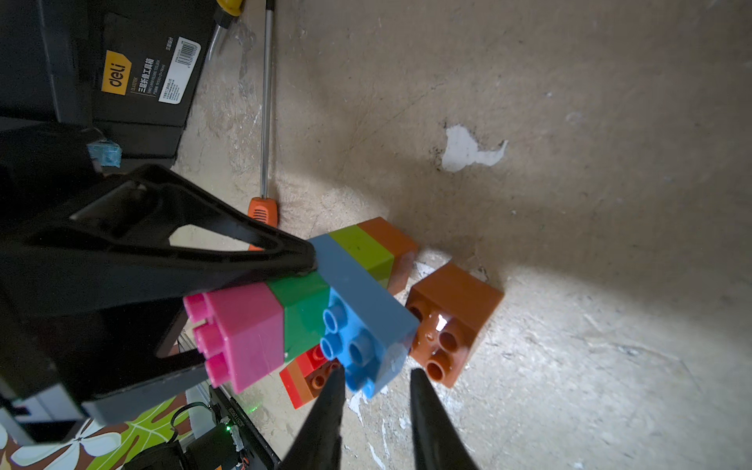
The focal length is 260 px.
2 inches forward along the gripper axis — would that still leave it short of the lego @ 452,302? No
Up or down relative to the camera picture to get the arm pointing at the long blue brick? Up
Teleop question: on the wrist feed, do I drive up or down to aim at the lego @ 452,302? Up
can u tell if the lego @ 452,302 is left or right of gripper Right
